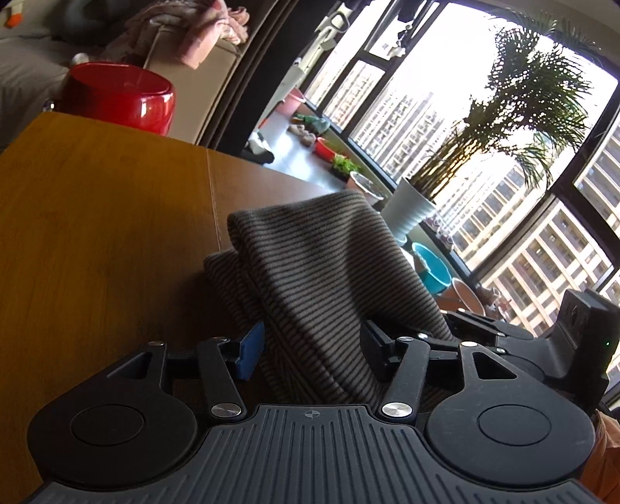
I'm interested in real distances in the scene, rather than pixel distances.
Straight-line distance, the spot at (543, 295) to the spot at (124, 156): 213cm.
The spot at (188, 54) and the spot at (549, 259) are 211cm apart.
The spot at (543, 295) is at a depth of 144cm.
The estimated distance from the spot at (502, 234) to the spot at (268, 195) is 190cm.
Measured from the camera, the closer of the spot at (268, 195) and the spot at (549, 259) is the spot at (268, 195).
